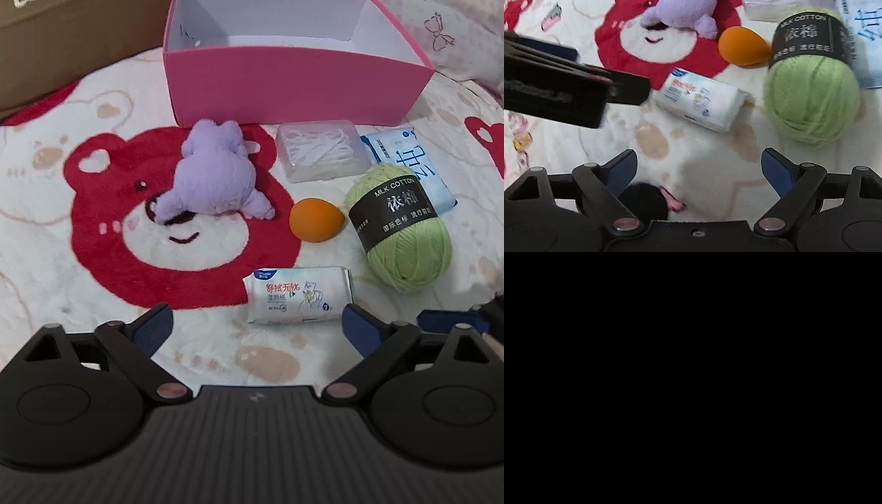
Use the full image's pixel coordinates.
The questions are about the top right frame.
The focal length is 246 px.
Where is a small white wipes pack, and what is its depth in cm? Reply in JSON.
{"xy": [701, 101], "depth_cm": 23.9}
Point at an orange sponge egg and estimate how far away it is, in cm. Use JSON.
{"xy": [742, 46], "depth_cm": 24.9}
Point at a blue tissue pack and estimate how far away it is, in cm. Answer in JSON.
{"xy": [872, 40], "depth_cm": 20.4}
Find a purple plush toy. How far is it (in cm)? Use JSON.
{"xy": [687, 1], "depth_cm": 29.0}
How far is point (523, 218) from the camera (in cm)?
5.0
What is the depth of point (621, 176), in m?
0.112
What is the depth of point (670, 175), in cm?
22.8
